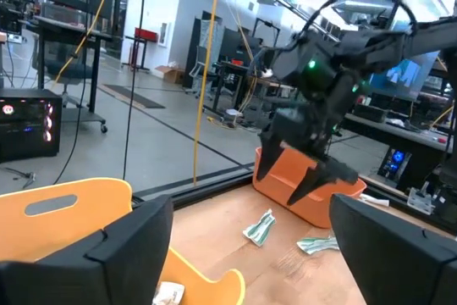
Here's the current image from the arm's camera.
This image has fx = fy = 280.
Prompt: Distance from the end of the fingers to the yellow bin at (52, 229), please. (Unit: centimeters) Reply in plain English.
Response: Distance is 24.3 centimetres.

